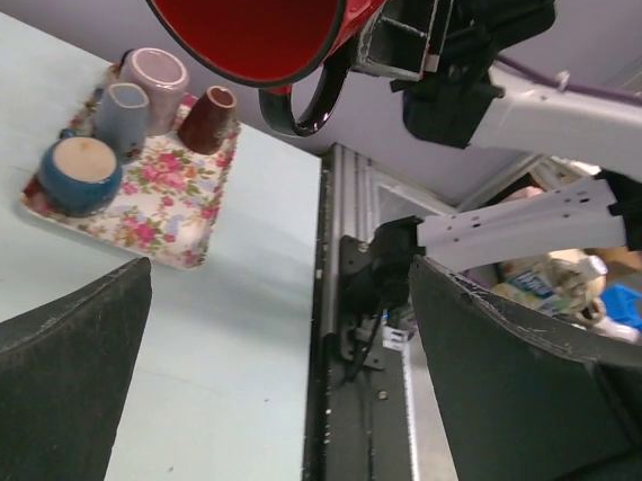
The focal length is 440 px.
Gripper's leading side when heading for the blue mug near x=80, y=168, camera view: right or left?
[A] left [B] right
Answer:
[A]
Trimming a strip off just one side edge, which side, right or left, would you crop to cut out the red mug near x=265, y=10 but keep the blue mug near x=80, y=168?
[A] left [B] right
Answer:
[B]
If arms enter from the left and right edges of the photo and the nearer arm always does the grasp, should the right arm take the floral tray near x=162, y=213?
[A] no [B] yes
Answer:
[A]
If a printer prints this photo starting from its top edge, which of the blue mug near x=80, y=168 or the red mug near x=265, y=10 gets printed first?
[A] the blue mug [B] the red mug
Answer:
[B]
